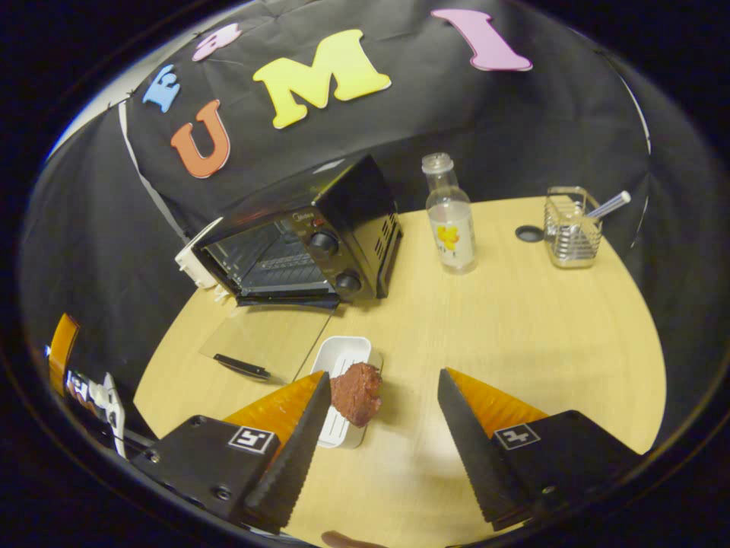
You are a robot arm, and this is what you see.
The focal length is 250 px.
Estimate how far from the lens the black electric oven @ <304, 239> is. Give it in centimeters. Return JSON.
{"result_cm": 31.2}
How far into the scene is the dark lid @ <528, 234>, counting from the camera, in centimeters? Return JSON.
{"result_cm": 39.2}
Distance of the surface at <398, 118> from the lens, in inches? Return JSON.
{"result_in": 18.4}
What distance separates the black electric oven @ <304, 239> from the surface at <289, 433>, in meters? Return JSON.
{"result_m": 0.270}
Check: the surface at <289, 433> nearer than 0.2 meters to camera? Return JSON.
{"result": true}
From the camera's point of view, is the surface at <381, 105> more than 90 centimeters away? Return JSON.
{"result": false}
